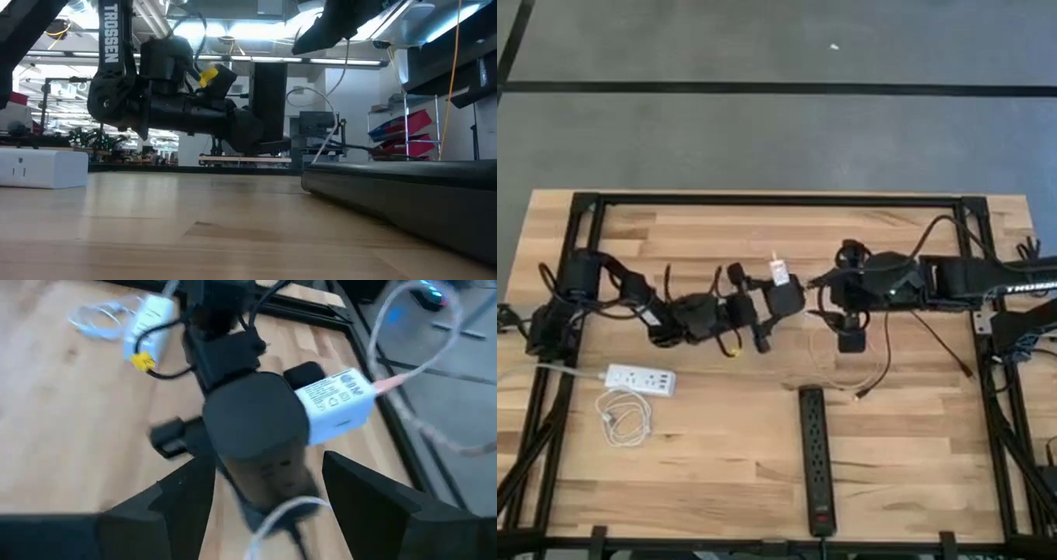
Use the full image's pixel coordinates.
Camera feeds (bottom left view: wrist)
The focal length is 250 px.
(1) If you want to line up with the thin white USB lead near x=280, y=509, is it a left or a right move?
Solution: right
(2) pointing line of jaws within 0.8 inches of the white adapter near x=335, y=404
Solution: no
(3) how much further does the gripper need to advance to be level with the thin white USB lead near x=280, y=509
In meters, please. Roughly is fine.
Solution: 0.07 meters
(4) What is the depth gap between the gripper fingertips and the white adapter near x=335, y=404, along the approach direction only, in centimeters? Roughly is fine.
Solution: 5 centimeters
